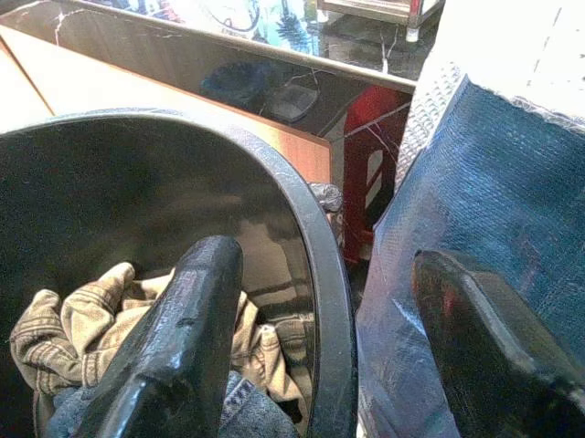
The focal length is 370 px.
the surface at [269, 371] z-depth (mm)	242
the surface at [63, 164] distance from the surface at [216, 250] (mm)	200
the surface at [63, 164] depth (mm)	235
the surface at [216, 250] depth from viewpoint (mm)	89
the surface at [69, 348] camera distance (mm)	248
